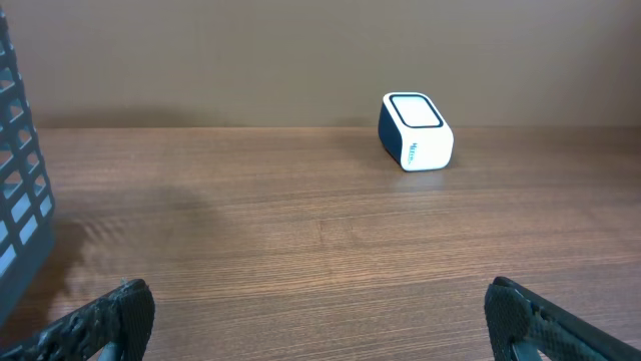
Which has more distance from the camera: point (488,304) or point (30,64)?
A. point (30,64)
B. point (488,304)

A. point (30,64)

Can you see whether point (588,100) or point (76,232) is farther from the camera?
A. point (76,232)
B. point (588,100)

B. point (588,100)

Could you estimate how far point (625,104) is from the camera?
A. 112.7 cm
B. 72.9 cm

B. 72.9 cm

